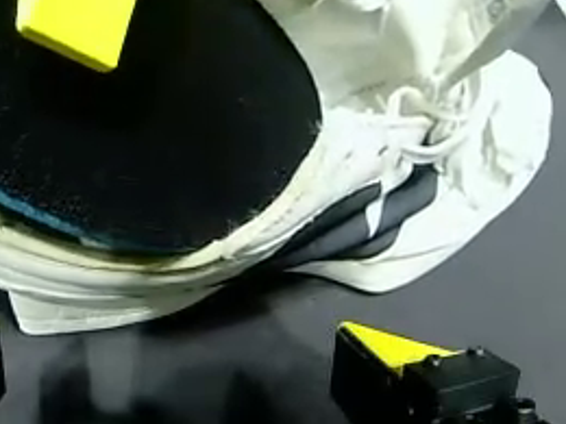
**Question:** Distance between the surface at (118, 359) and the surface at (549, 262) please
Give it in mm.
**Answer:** Best guess: 241 mm.

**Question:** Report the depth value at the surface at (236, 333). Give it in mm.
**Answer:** That's 192 mm.

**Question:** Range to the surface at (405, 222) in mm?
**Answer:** It's 190 mm away.

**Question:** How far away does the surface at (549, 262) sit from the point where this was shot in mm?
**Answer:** Somewhere near 245 mm.

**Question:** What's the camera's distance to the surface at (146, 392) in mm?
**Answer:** I'd estimate 175 mm.

